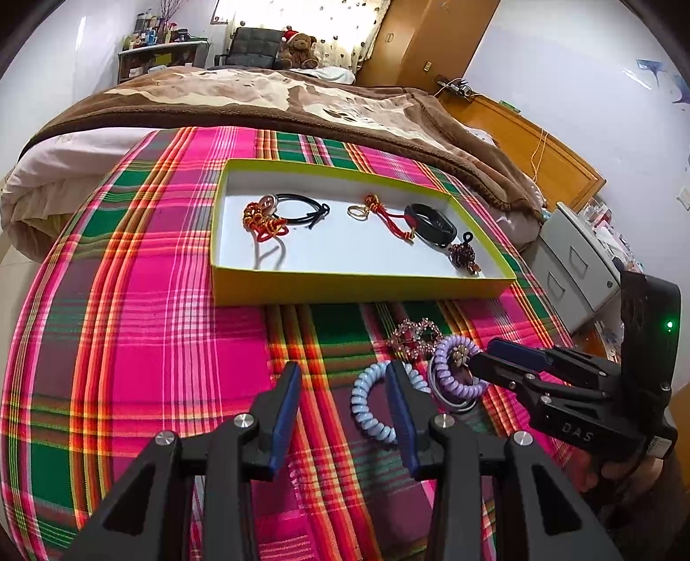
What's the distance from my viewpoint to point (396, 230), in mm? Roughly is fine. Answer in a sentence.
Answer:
The distance between the lens and point (396, 230) is 272 mm.
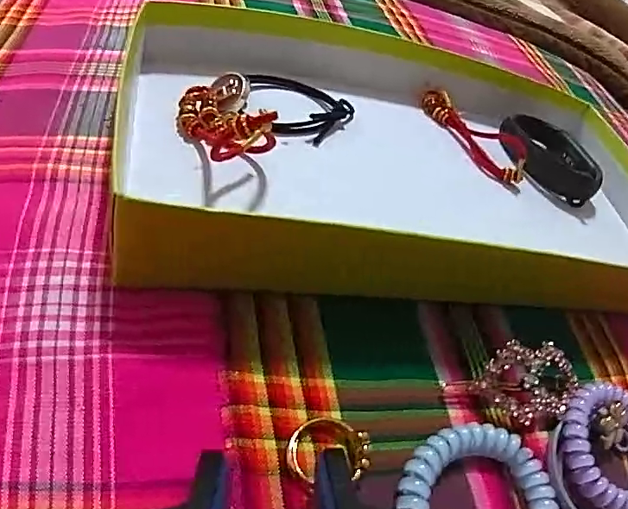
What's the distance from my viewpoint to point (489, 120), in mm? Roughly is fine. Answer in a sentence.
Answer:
The distance between the lens and point (489, 120) is 301 mm.
